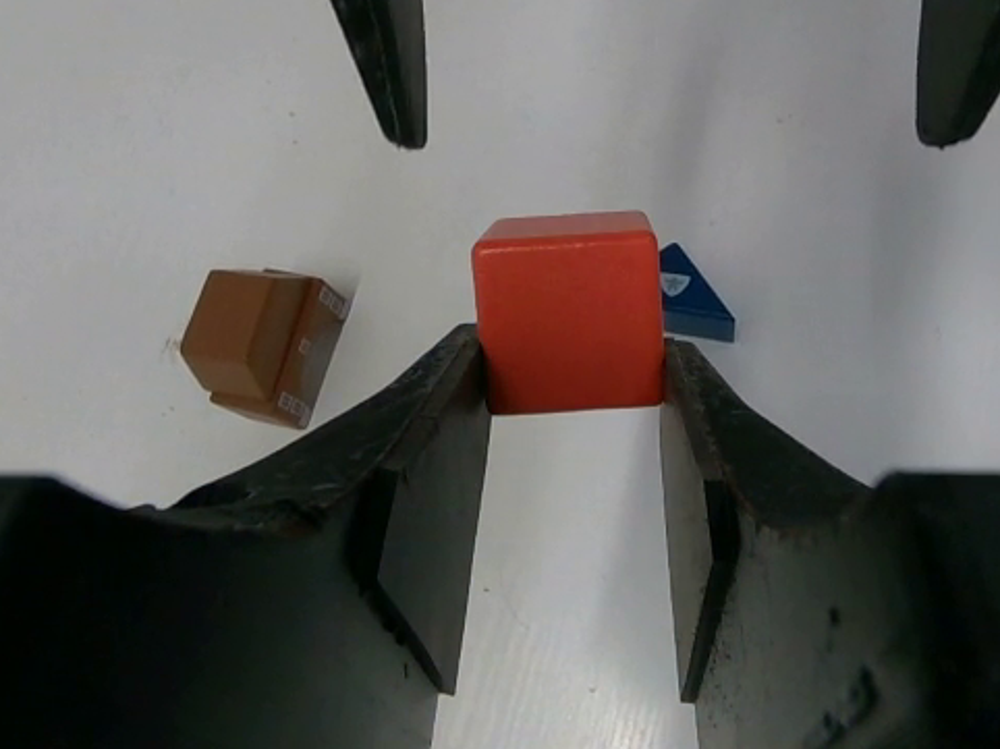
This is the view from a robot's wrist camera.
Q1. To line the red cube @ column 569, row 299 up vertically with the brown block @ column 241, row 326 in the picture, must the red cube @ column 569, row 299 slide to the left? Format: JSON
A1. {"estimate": "yes"}

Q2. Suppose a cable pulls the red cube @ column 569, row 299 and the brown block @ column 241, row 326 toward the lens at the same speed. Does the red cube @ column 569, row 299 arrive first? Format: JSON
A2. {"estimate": "yes"}

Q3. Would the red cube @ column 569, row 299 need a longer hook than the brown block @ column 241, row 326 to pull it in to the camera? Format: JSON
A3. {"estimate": "no"}

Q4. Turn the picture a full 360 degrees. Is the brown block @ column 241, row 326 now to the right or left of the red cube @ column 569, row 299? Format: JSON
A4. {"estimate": "left"}

